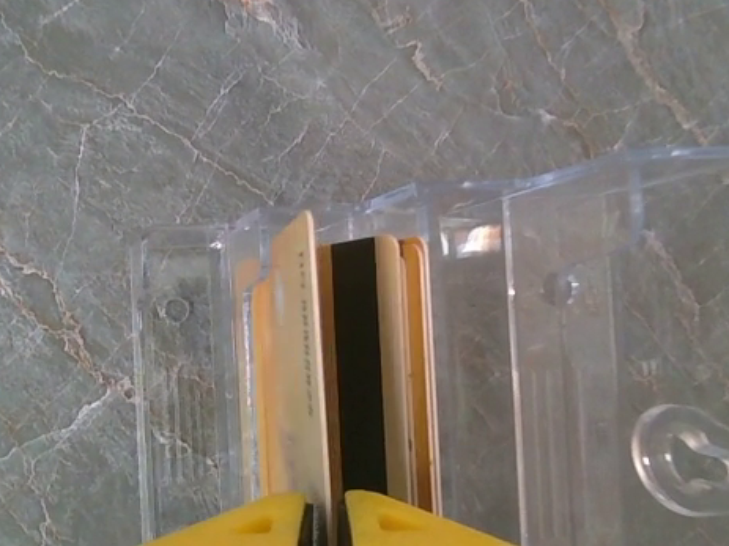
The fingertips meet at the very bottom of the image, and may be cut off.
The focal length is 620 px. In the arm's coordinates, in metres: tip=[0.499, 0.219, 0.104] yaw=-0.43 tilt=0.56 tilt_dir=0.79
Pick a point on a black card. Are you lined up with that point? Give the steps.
Black card: at (359, 373)
Spot straight below the gripper: (328, 520)
Error right in the picture ≈ 0.008 m
Error up in the picture ≈ 0.021 m
Picture right, in the arm's axes = (cos(yaw), sin(yaw)) = (cos(-0.43), sin(-0.43)) = (0.909, -0.417)
Picture up, in the arm's axes = (-sin(yaw), cos(yaw)) = (0.417, 0.909)
Move = error right * picture right + error up * picture up = 0.008 * (0.909, -0.417) + 0.021 * (0.417, 0.909) = (0.016, 0.016) m
New position = tip + move = (0.499, 0.219) + (0.016, 0.016) = (0.515, 0.235) m
Length of the move = sqrt(0.016^2 + 0.016^2) = 0.023 m
Lined up (within 0.02 m)? 0.023 >= 0.02, so no
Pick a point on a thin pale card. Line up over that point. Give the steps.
Thin pale card: at (304, 357)
Spot straight below the gripper: (328, 520)
Error right in the picture ≈ -0.004 m
Error up in the picture ≈ 0.025 m
Picture right, in the arm's axes = (cos(yaw), sin(yaw)) = (cos(-0.43), sin(-0.43)) = (0.909, -0.417)
Picture up, in the arm's axes = (-sin(yaw), cos(yaw)) = (0.417, 0.909)
Move = error right * picture right + error up * picture up = -0.004 * (0.909, -0.417) + 0.025 * (0.417, 0.909) = (0.007, 0.024) m
New position = tip + move = (0.499, 0.219) + (0.007, 0.024) = (0.506, 0.243) m
Length of the move = sqrt(0.007^2 + 0.024^2) = 0.025 m
Lined up to begin with (within 0.02 m)? 0.025 >= 0.02, so no
